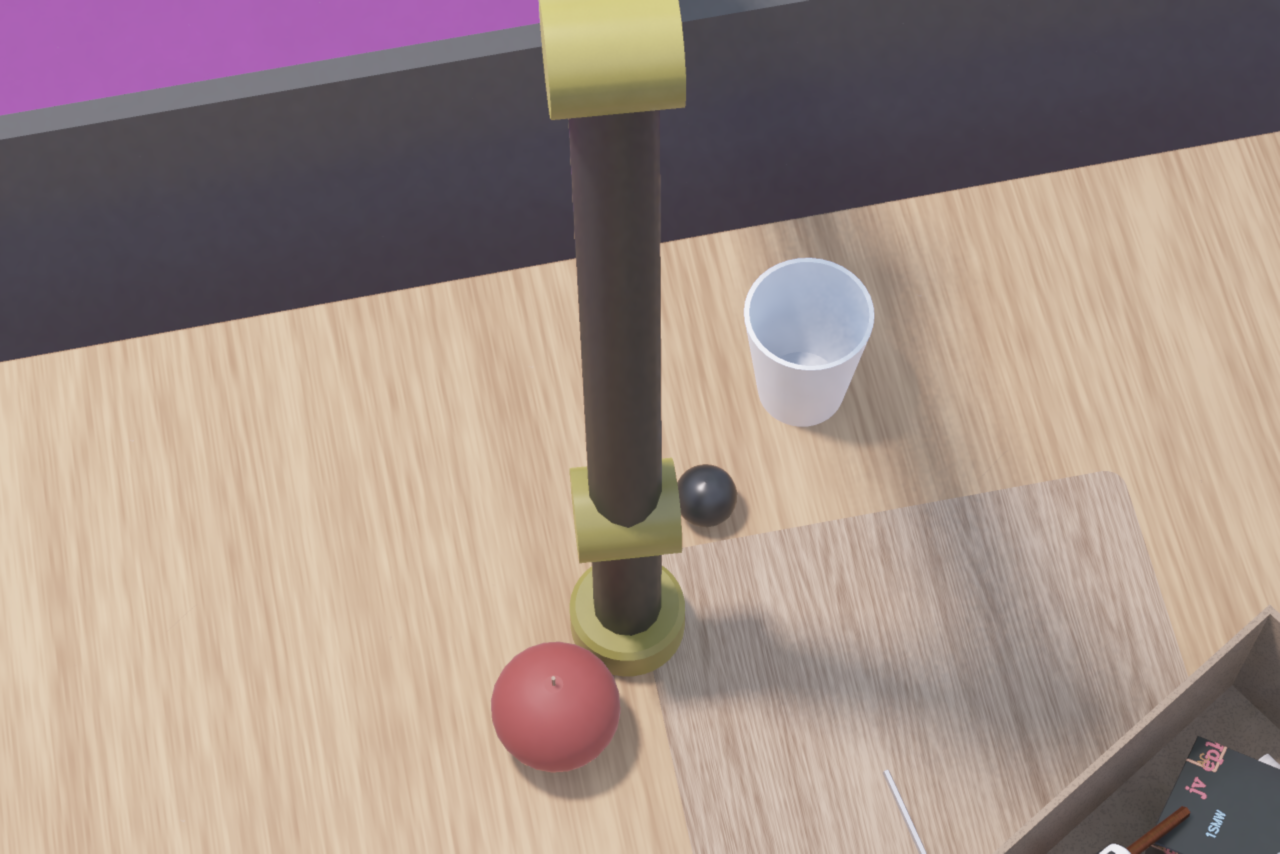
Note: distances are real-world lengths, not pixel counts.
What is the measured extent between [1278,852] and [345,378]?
0.706 m

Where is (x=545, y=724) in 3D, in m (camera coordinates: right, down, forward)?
(-0.059, 0.186, 1.613)

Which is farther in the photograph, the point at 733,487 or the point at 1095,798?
the point at 733,487

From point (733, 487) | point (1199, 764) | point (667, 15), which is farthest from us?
point (733, 487)

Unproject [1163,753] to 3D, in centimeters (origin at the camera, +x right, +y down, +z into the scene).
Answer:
(34.0, 21.2, 167.4)

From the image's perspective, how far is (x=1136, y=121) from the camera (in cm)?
205.1

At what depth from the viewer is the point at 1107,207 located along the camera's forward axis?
1.874 metres

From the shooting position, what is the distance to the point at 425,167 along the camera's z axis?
6.234ft

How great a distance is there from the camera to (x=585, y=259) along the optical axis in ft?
4.317

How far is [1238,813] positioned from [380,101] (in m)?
0.758

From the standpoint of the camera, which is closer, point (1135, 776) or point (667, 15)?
point (667, 15)

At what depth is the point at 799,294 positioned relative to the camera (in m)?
1.760

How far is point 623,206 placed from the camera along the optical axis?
4.157ft

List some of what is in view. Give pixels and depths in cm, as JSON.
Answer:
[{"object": "ball", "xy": [706, 495], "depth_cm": 172.0}]

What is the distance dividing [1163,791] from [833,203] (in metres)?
0.605

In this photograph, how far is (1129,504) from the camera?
1762mm

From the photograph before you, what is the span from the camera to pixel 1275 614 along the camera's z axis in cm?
159.3
